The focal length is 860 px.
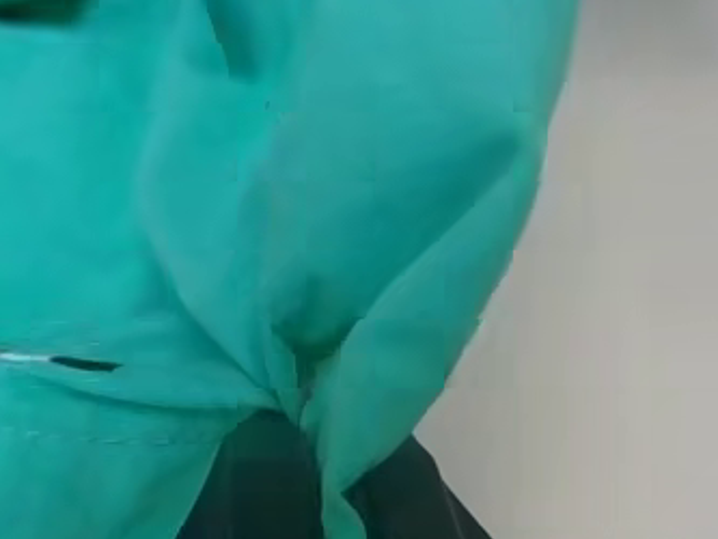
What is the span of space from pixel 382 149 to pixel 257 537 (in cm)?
3.6

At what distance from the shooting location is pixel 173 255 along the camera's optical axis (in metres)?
0.098

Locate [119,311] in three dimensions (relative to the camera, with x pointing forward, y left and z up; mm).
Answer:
(107, 31, -5)

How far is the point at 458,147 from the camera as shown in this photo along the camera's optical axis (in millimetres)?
78

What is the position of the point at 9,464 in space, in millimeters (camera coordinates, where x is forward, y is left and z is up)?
(93, 40, -23)

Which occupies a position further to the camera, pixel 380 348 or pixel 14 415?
pixel 14 415

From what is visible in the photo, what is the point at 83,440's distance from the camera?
0.307 ft

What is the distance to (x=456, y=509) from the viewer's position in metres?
0.071

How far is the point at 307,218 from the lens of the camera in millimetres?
81

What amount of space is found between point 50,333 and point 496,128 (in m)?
0.062

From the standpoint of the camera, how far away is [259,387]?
0.089 meters

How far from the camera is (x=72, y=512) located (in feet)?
0.295

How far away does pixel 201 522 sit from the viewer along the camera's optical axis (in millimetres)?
67

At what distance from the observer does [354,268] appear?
8.1 cm

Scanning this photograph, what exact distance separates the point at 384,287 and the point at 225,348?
22 millimetres

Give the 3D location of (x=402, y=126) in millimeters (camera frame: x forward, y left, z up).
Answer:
(79, -4, 13)

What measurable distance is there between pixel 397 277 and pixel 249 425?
0.019m

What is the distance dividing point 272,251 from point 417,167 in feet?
0.054

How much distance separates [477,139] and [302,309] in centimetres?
2.2
